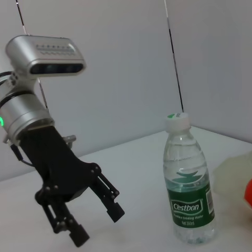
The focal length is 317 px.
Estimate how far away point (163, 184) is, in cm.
64.6
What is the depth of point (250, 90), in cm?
74.2
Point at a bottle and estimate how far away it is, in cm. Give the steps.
Pixel: (188, 189)
Opposite edges: (165, 182), (208, 174)
Apparent span = sqrt((208 - 165)^2 + (182 - 174)^2) = 44 px
Physical span ≈ 5.9 cm
Depth = focal length * physical span / apparent span = 317 * 5.9 / 44 = 42.5 cm
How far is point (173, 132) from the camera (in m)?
0.420
